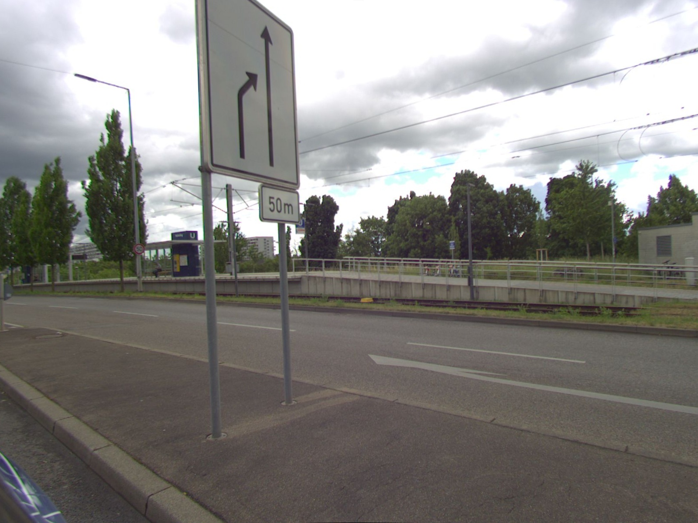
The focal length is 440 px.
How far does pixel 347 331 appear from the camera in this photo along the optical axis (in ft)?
31.8

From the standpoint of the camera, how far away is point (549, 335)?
8488 millimetres

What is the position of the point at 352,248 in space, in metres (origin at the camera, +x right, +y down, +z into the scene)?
(0.37, -1.25, 43.20)

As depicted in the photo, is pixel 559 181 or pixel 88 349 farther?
pixel 559 181

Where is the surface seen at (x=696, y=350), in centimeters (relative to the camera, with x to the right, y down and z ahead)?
(550, 137, 674)

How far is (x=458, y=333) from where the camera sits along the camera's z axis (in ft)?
30.2

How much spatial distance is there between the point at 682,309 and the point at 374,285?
1220 cm

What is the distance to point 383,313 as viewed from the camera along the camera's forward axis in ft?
40.9

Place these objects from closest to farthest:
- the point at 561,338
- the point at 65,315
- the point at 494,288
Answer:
the point at 561,338 → the point at 65,315 → the point at 494,288

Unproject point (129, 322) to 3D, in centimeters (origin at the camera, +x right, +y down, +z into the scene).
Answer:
(-630, 171, 1271)

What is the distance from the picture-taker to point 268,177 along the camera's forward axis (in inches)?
158

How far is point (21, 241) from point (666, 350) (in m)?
42.6

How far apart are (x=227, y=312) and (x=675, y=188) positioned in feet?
142

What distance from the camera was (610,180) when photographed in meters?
29.3

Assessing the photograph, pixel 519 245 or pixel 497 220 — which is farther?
pixel 519 245

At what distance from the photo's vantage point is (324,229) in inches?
2271

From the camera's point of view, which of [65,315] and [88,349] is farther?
[65,315]

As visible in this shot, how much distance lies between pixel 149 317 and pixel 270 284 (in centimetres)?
1228

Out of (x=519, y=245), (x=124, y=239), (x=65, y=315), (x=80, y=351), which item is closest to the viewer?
(x=80, y=351)

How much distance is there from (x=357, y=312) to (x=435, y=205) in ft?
114

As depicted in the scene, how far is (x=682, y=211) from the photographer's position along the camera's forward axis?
127ft

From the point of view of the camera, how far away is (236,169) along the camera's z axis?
362cm

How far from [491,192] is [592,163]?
13874 millimetres
